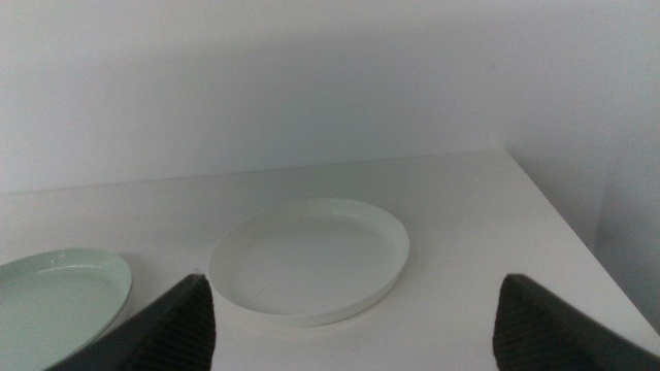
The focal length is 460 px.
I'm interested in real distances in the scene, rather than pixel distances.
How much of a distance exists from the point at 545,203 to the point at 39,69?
627mm

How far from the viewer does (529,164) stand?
64.8cm

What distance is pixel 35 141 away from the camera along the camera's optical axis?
0.64 m

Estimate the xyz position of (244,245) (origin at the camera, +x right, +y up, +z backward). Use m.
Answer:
(-0.080, -0.059, -0.476)

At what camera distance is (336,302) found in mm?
387

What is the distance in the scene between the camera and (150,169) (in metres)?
0.66

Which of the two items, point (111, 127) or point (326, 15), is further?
point (111, 127)

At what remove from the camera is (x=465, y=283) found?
395mm

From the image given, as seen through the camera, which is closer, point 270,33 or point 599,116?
point 270,33

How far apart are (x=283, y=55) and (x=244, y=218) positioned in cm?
21.2

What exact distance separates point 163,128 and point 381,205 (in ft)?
1.03

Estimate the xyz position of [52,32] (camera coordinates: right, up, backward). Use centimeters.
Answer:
(-33.3, 19.1, -57.4)

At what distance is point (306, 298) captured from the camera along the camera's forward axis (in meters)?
0.40

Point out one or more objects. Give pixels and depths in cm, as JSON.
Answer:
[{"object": "white bowl", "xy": [309, 258], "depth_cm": 44.9}]

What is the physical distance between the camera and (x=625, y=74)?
587 mm

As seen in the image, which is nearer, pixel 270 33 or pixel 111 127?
pixel 270 33

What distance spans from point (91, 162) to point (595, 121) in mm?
686

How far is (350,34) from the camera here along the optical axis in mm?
572
